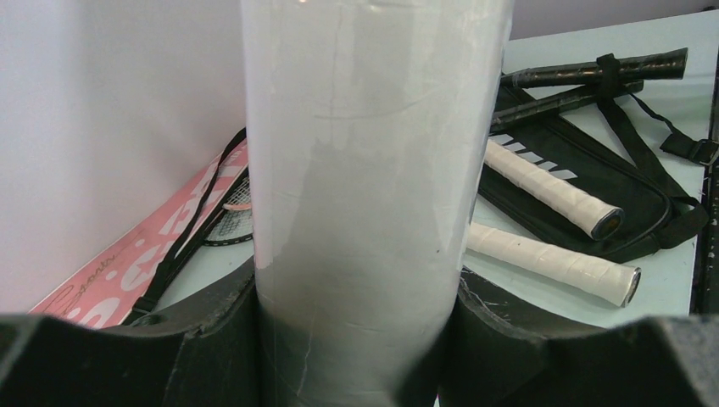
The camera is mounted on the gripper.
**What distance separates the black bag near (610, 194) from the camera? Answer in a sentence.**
From the viewpoint of this photo, the black bag near (610, 194) is 12.7 in away.

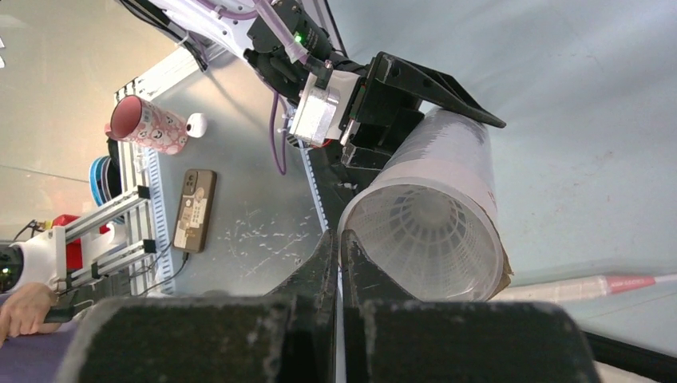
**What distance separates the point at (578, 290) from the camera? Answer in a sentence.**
From the viewpoint of this photo, the point at (578, 290) is 15.9 in away.

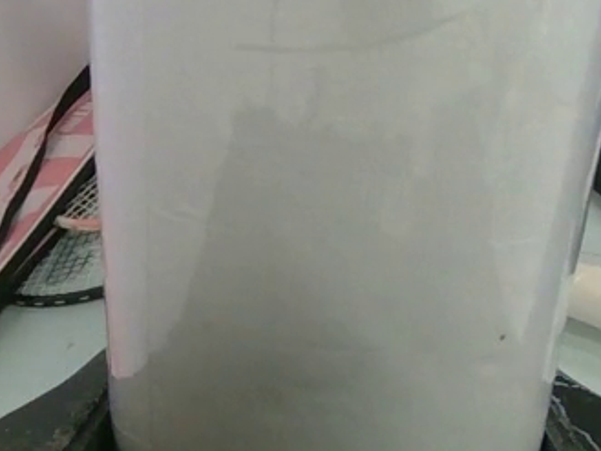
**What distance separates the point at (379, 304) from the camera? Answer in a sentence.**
From the viewpoint of this photo, the point at (379, 304) is 2.8 in away.

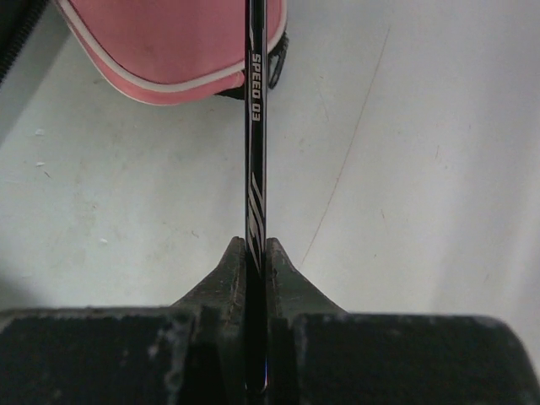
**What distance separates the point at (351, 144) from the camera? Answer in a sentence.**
From the viewpoint of this photo, the point at (351, 144) is 8.7 in away.

